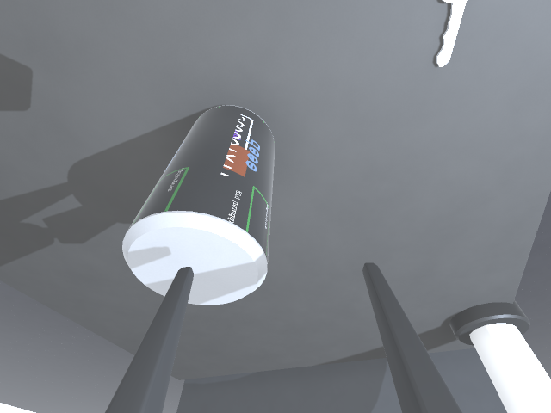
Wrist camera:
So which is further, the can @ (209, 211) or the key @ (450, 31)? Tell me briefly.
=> The key lies farther out.
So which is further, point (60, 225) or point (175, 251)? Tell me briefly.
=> Point (60, 225) lies farther out.
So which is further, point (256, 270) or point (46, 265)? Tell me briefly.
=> Point (46, 265) lies farther out.
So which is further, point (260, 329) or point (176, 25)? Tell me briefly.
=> Point (260, 329) lies farther out.
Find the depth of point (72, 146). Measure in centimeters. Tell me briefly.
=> Maybe 22.0 cm.
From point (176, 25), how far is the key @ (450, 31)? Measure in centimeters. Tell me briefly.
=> They're about 16.5 cm apart.
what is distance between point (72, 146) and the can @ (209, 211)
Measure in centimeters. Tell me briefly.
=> Roughly 18.8 cm.
